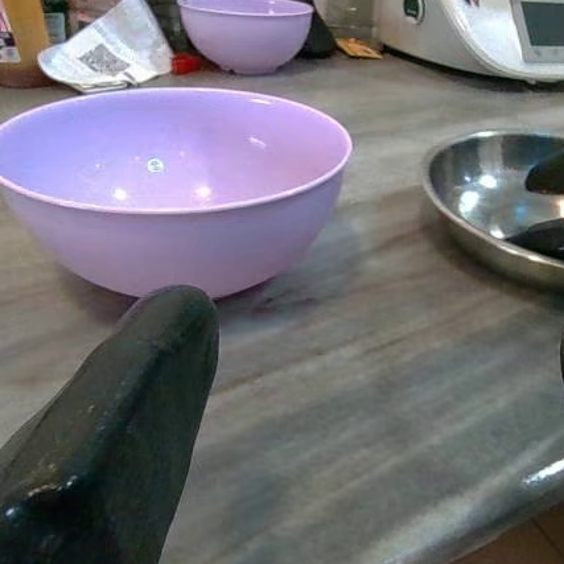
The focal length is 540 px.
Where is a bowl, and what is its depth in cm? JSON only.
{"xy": [165, 180], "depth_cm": 26.9}
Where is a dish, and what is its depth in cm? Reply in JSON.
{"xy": [480, 185], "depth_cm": 30.8}
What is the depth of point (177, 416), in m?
0.08
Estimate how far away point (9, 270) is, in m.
0.24
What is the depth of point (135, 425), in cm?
6.4
